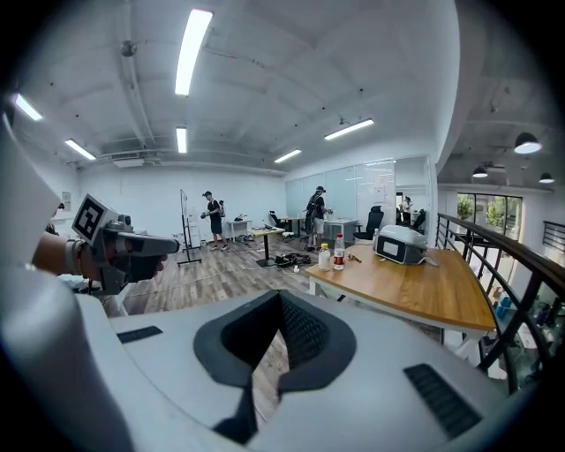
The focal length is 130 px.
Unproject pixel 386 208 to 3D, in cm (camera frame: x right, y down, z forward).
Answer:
(284.1, -43.9, 309.6)

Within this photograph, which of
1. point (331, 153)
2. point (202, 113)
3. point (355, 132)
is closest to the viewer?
point (202, 113)

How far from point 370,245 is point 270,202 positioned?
523.9cm

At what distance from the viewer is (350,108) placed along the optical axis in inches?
97.41

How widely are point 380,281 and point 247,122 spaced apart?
464.9 centimetres

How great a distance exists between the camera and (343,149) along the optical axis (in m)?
3.820

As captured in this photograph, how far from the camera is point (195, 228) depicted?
424.4 centimetres

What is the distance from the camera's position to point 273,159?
5576 millimetres

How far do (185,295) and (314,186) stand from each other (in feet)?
16.511

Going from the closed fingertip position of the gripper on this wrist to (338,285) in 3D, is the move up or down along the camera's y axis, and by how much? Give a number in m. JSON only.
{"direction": "down", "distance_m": 0.275}

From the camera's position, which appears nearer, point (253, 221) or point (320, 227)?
point (320, 227)

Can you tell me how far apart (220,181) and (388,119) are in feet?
19.313

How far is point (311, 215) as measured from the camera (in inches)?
133.34

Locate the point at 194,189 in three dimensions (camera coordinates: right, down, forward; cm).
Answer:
(-319.6, -130.2, 430.9)

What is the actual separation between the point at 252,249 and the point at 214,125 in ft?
13.002

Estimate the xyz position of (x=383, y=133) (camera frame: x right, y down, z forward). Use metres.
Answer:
(2.787, -2.504, 2.717)

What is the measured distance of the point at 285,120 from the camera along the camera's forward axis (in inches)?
136.31

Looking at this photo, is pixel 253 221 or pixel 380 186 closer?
pixel 380 186

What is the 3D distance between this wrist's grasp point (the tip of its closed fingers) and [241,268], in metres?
2.799

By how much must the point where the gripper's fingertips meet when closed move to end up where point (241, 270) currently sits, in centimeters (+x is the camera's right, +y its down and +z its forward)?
(-81.3, 87.3, 245.9)

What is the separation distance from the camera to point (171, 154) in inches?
134.87

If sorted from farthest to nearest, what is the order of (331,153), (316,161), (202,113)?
(316,161) > (331,153) > (202,113)

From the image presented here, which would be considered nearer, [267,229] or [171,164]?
[267,229]

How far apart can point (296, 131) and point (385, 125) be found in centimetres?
271.3

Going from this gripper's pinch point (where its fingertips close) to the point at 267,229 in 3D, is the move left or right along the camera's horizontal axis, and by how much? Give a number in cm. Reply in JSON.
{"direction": "left", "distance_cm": 28.6}

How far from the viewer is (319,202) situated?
3273 mm

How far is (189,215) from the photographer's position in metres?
4.225
